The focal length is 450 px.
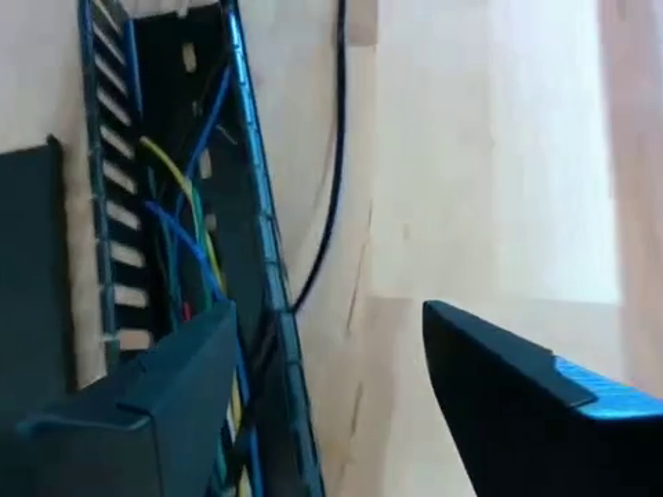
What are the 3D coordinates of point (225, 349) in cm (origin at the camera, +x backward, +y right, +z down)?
(-8.9, -2.1, 2.0)

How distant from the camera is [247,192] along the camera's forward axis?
171 mm

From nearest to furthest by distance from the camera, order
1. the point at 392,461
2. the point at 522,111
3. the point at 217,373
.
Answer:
the point at 217,373
the point at 392,461
the point at 522,111

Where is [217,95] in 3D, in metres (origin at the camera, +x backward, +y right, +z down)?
(-0.180, -0.047, -0.062)

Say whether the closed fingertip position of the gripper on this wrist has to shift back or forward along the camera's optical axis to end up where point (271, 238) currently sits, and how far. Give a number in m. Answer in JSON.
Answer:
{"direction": "forward", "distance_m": 0.052}

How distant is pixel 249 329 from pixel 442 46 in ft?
0.452

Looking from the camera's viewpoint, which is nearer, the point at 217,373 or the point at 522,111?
the point at 217,373

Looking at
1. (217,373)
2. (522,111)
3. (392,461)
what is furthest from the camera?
(522,111)

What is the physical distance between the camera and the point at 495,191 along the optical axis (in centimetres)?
17.4

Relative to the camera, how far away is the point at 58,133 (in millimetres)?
177

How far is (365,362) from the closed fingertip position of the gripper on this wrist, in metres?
0.055

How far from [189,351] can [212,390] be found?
10 mm

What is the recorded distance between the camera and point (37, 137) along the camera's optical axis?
17.6 centimetres

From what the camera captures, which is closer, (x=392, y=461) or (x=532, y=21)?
(x=392, y=461)

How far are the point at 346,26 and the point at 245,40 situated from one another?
43mm

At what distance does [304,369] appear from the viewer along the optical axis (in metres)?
0.159

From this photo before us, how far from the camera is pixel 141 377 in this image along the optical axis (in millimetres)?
65

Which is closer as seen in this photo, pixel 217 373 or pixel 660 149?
pixel 217 373

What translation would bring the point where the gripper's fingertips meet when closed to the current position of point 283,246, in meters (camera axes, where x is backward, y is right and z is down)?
(-0.059, -0.021, -0.020)

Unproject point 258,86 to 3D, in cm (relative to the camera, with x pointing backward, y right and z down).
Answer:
(-18.2, -3.0, -6.7)

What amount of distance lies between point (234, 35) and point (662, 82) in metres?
0.170

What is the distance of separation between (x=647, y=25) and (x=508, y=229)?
10.6cm

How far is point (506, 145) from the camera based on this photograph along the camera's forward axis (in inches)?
7.00

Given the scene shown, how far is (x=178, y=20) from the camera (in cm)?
18.6

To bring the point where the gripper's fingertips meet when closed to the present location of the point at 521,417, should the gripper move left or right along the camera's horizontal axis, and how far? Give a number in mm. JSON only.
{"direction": "right", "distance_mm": 26}

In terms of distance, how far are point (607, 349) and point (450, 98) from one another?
0.109m

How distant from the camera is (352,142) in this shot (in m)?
0.177
